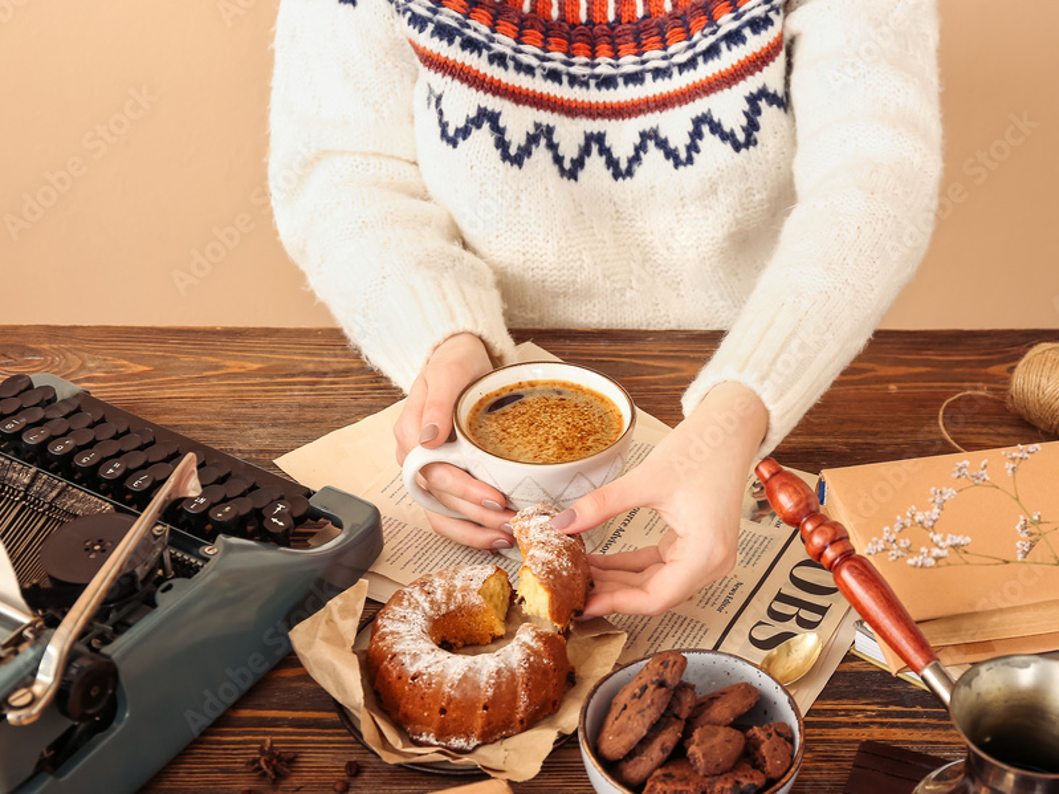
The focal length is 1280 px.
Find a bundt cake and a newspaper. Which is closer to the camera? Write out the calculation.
Bundt cake: pixel (463, 679), depth ≈ 65.0 cm
Newspaper: pixel (693, 623), depth ≈ 73.8 cm
Comparison: 65.0 < 73.8
Closer: bundt cake
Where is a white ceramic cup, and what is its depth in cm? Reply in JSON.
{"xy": [514, 471], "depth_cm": 73.1}
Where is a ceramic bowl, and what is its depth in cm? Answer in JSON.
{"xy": [704, 681], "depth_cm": 66.0}
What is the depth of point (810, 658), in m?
0.70
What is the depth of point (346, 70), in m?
0.96
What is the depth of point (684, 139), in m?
0.97
